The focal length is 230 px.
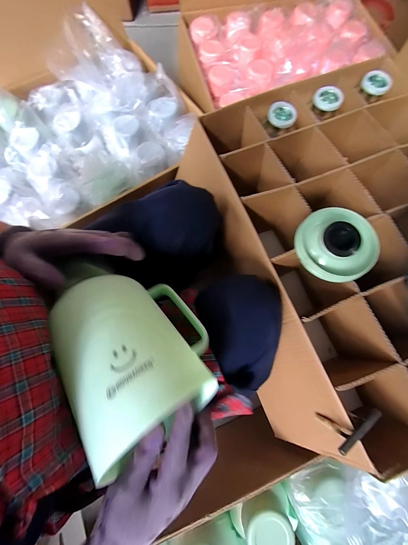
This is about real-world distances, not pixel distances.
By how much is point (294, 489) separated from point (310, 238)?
44.3 centimetres

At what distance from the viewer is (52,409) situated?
200mm

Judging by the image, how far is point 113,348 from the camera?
21.0cm

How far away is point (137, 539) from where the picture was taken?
0.202m

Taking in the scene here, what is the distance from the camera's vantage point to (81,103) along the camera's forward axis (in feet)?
2.351

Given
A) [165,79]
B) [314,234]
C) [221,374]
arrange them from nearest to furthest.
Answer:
1. [221,374]
2. [314,234]
3. [165,79]

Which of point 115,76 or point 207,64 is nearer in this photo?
point 115,76

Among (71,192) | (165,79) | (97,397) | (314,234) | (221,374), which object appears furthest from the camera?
(165,79)

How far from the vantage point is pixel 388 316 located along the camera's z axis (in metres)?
0.469

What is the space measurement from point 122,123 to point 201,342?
685 millimetres

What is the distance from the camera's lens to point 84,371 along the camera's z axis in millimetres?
202

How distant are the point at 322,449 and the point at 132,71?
0.971 meters

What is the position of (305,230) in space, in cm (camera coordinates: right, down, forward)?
(17.7, -7.3, 40.2)

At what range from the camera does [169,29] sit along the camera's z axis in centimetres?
109.5

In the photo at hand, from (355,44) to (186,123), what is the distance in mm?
709

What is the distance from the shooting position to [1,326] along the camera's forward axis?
0.629ft

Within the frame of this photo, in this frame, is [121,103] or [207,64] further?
[207,64]

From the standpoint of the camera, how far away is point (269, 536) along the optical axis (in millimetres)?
414

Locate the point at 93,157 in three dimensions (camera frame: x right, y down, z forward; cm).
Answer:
(-27.8, -28.6, 57.8)

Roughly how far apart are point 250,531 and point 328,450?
220mm

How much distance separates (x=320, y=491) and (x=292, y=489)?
5.1 cm

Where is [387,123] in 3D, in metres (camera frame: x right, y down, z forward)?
(0.423, -0.344, 0.533)
